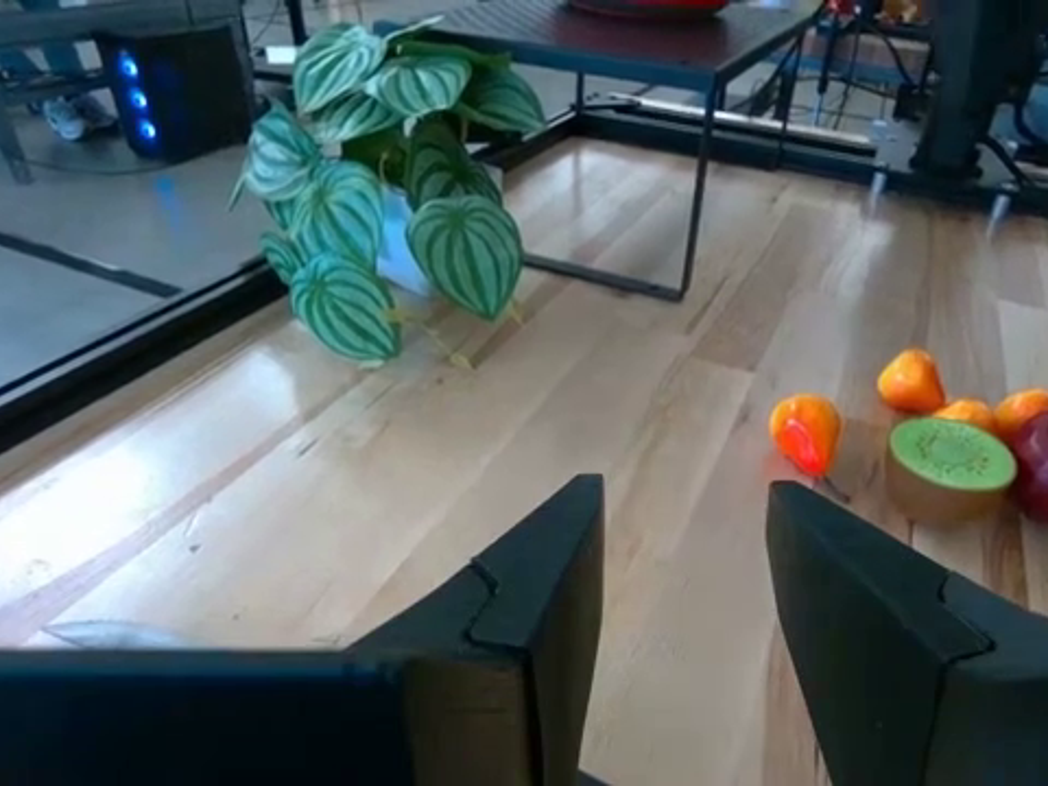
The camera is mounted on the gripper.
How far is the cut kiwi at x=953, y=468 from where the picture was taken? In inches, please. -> 11.1 in.
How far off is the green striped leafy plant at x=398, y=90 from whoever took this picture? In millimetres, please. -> 356 mm.
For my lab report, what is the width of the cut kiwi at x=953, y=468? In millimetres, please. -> 49 mm.
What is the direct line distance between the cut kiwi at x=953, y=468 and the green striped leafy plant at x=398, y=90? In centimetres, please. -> 31.6 cm.
